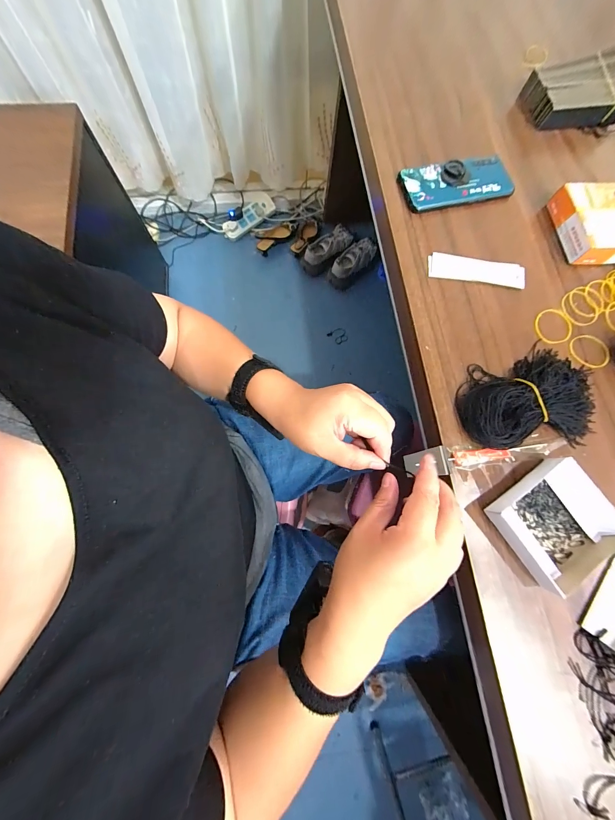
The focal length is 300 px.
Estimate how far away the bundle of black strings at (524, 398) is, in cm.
34.7
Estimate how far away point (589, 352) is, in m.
0.384
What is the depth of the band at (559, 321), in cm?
39.0
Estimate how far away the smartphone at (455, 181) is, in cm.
43.2
